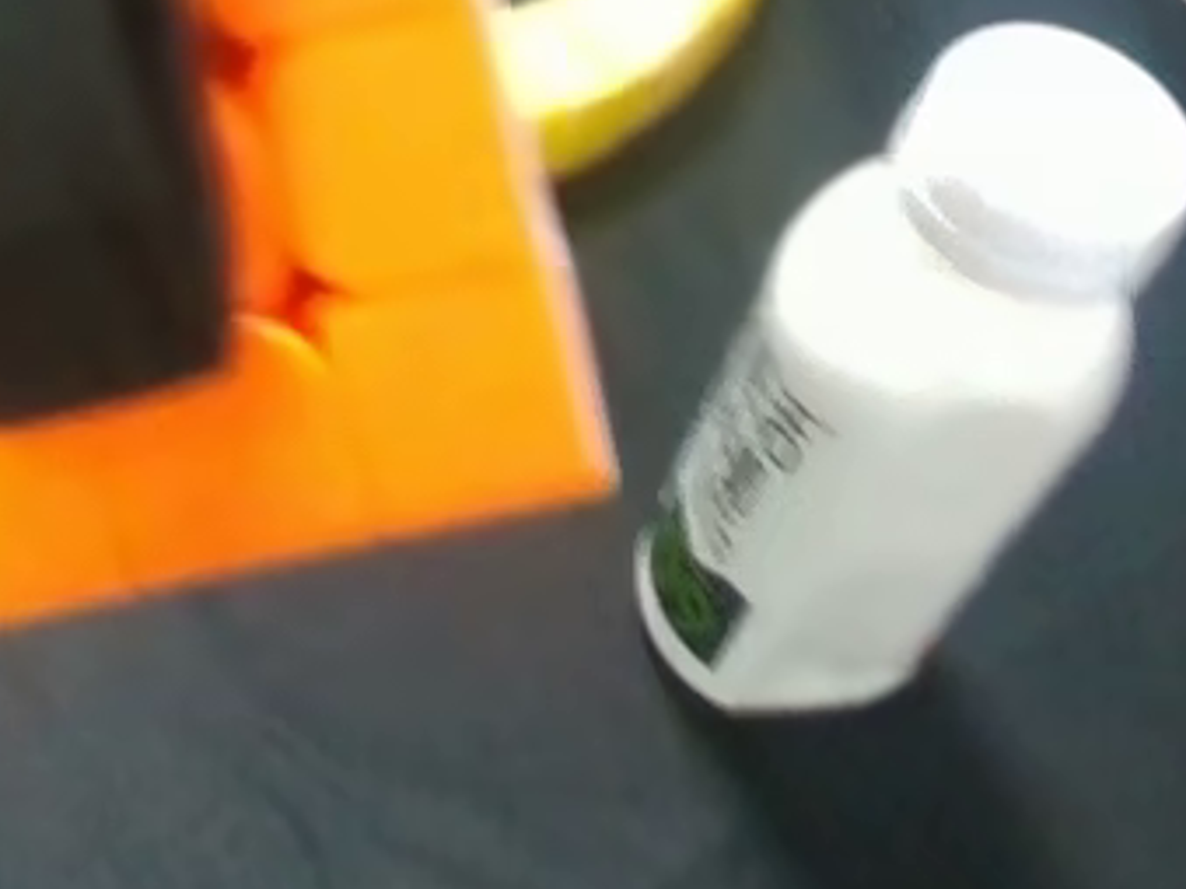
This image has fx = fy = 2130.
gripper opening for the bottle at (907, 414): 0.056 m
depth to the bottle at (907, 414): 0.331 m
